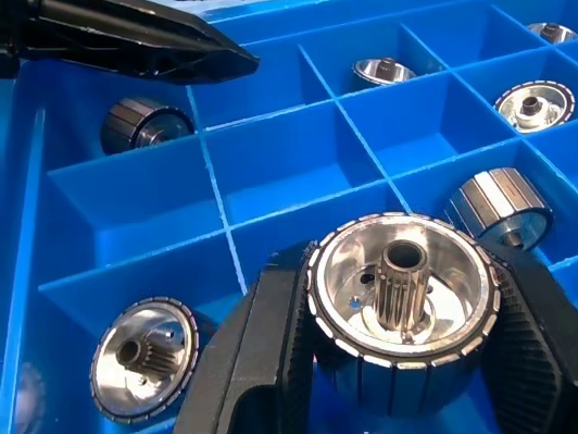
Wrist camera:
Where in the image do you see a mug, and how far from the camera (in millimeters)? no mug visible
